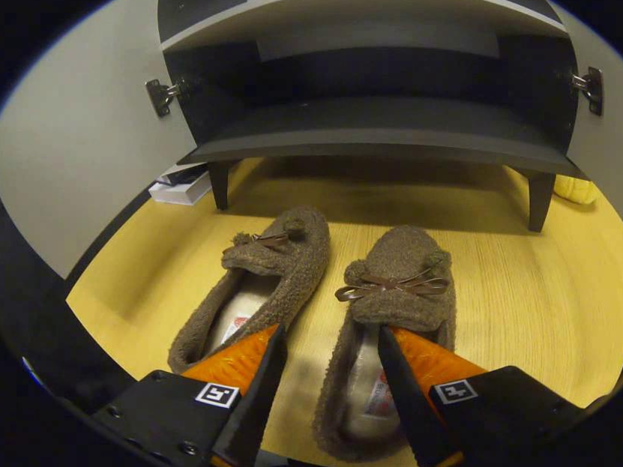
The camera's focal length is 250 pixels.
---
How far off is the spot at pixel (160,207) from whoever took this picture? 43 cm.
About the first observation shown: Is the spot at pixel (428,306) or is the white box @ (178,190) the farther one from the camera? The white box @ (178,190).
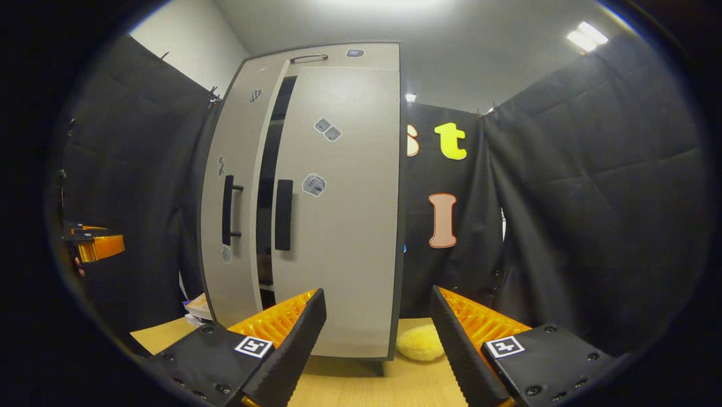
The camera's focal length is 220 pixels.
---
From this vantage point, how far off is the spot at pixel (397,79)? 43 cm.
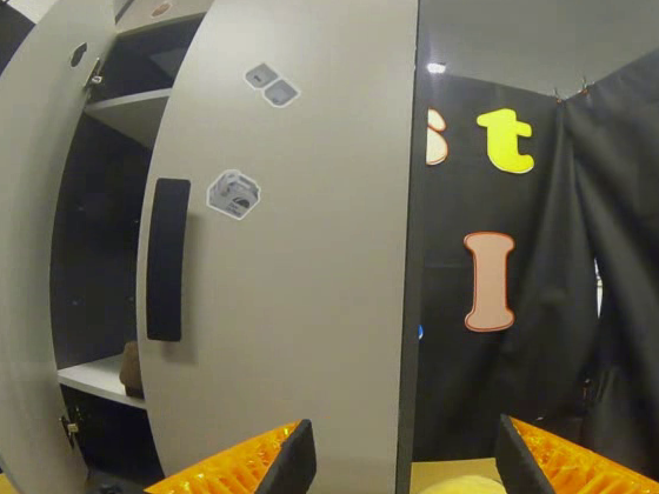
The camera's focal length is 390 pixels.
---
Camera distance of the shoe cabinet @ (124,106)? 49 cm.
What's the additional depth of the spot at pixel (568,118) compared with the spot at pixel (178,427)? 68 cm.
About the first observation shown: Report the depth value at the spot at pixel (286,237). 18 cm.
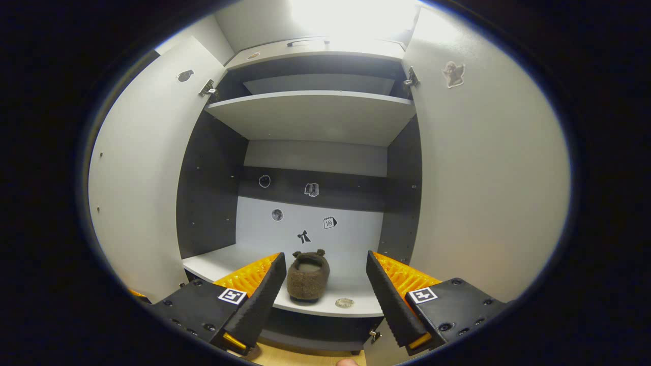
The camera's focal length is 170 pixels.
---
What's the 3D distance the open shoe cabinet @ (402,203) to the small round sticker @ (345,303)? 28 cm.
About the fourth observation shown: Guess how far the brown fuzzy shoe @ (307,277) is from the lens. 23 cm.
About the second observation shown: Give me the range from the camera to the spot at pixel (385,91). 42 cm.
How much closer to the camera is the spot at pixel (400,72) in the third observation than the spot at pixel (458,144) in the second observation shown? 71 cm.
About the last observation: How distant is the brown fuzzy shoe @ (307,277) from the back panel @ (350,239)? 29 cm.
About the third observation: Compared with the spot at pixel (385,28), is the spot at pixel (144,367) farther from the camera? No.
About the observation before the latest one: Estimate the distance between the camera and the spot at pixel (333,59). 35 cm.
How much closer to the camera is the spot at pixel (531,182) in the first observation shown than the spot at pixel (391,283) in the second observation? 23 cm.
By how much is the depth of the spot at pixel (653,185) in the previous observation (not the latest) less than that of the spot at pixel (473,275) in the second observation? 32 cm.
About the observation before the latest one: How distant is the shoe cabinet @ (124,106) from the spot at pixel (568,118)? 123 cm.
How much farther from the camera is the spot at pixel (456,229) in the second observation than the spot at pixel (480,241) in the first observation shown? 77 cm.
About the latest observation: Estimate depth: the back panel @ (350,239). 50 cm.
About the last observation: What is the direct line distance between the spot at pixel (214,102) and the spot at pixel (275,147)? 29 cm.
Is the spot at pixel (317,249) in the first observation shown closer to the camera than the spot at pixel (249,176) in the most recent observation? Yes.
